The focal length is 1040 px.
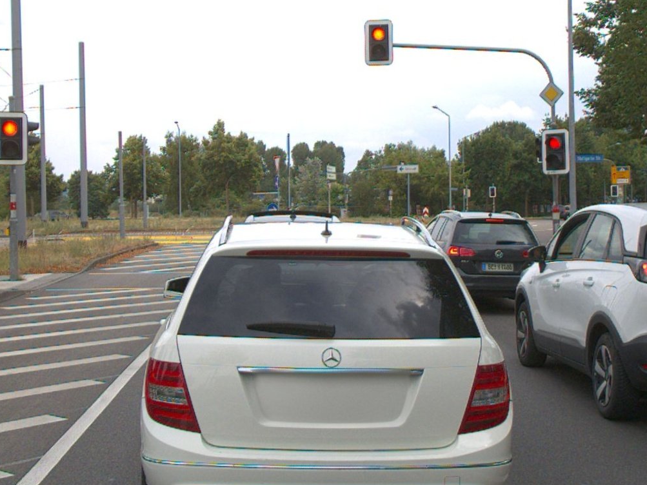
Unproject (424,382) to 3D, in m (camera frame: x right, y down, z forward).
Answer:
(0.41, 0.55, 4.33)

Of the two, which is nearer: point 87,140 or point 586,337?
point 586,337

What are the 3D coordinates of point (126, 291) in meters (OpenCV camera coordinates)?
(-3.53, 0.83, 18.64)

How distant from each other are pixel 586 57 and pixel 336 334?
103ft

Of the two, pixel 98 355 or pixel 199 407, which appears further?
pixel 98 355

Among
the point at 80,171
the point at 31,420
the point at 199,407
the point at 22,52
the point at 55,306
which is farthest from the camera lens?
the point at 80,171

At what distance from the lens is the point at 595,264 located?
8.51m

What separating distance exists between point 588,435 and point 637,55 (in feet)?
34.3

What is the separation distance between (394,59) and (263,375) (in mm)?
20321

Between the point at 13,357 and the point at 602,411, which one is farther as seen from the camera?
the point at 13,357

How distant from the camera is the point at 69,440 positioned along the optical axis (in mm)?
6860

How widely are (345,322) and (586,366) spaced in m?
4.75

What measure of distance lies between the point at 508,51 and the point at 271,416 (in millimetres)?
20982

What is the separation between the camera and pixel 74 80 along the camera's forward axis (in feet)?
164

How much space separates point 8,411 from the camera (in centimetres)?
782

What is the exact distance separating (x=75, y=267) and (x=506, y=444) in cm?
1978

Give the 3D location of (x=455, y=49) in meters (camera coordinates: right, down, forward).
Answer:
(3.08, -4.31, 24.24)

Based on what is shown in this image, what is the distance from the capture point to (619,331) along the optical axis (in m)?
7.70

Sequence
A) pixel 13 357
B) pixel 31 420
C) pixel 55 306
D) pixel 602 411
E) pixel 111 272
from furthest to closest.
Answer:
pixel 111 272, pixel 55 306, pixel 13 357, pixel 602 411, pixel 31 420

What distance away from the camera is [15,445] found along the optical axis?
6754mm

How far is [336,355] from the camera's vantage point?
428 centimetres

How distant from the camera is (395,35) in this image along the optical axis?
24048 millimetres

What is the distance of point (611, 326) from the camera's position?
8.12 metres
